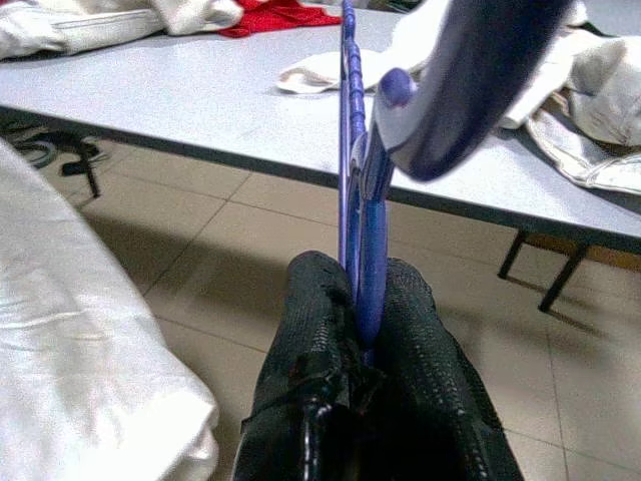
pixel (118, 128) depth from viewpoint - 37.8cm
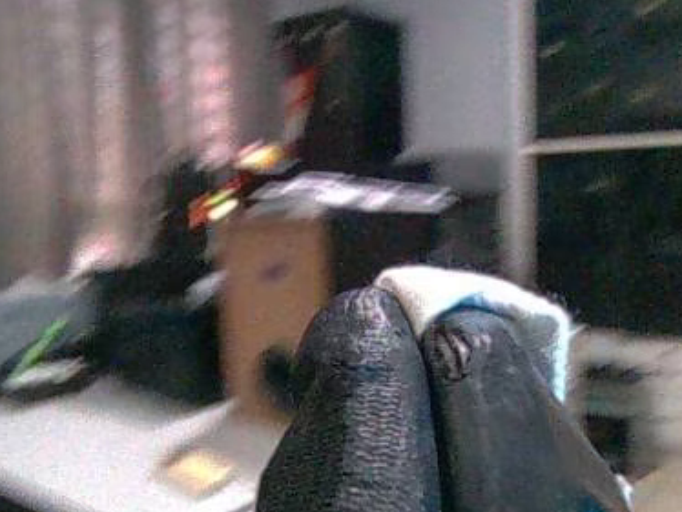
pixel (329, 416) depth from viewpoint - 6.9cm
